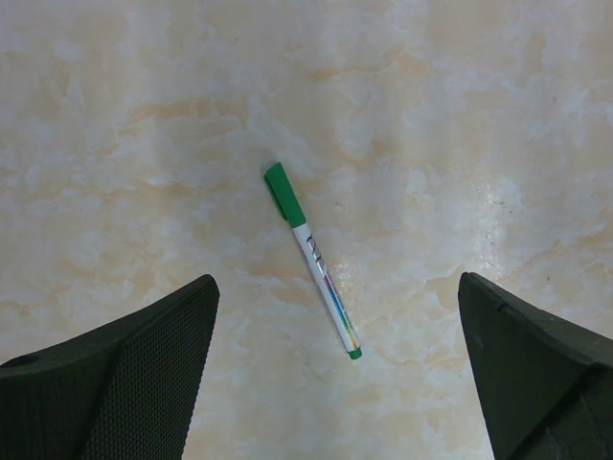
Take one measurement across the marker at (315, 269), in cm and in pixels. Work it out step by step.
Real size ≈ 14.0 cm
Edge pixels: (270, 166), (355, 359)
Size in pixels = √((355 − 270)² + (359 − 166)²) = 211 px
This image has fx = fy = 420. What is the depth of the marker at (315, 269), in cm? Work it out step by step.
Distance = focal length × real size ÷ size in pixels = 420 × 14.0 ÷ 211 = 27.9 cm
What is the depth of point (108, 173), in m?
0.263
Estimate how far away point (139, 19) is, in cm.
25.1
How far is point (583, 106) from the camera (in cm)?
27.8
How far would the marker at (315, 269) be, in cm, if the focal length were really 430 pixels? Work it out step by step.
Distance = focal length × real size ÷ size in pixels = 430 × 14.0 ÷ 211 = 28.5 cm
